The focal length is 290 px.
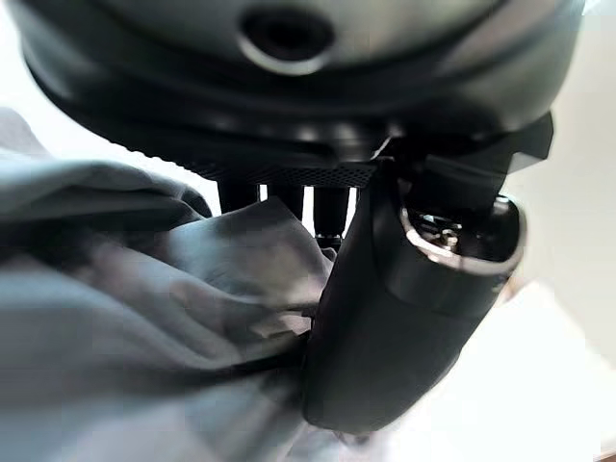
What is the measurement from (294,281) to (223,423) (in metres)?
0.040

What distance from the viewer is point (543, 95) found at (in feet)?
0.161

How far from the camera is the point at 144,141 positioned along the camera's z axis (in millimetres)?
64

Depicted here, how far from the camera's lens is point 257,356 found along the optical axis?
8.0 centimetres

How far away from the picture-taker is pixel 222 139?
6.4cm

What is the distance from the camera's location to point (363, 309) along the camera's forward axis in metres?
0.063

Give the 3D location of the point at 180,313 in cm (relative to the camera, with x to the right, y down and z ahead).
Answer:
(-3.5, 1.7, 7.2)

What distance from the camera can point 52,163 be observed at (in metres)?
0.071

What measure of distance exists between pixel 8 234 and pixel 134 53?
0.210ft

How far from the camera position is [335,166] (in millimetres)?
76

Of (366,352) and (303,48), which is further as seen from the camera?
(366,352)

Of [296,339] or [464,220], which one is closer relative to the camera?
[464,220]

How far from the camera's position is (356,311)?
0.064 meters

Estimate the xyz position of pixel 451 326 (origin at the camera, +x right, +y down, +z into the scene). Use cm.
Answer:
(2.7, 1.7, 6.0)

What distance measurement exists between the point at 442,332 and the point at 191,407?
0.203ft

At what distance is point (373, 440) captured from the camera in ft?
0.408

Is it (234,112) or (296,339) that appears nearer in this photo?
(234,112)

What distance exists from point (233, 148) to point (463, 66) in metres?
0.047

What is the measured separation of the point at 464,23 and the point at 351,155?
0.103 ft

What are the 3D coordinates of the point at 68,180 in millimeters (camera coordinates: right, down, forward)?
(-63, -16, 72)
